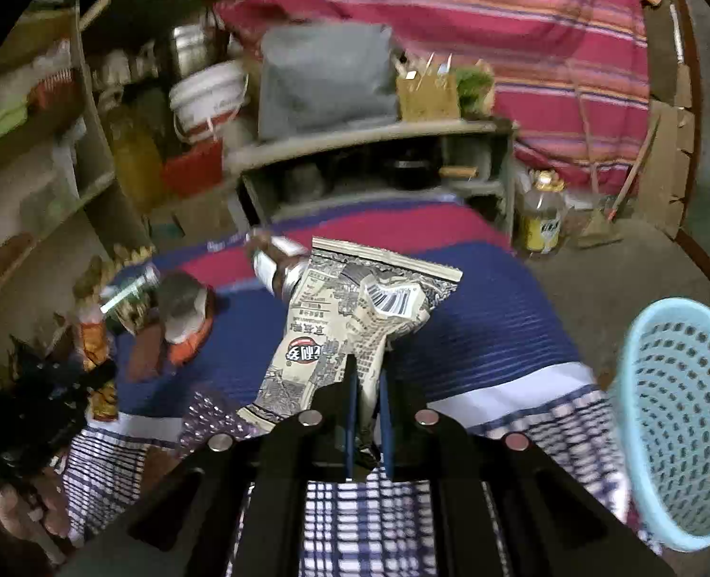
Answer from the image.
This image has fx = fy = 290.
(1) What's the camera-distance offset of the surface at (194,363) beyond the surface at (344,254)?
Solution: roughly 4.1 in
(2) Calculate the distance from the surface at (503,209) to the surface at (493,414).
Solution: roughly 29.0 in
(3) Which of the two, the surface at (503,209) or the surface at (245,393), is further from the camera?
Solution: the surface at (503,209)
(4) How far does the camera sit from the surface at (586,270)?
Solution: roughly 34.2 in
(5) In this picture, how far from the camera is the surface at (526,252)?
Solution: roughly 39.3 in
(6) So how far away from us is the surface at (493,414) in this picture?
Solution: roughly 6.6 in
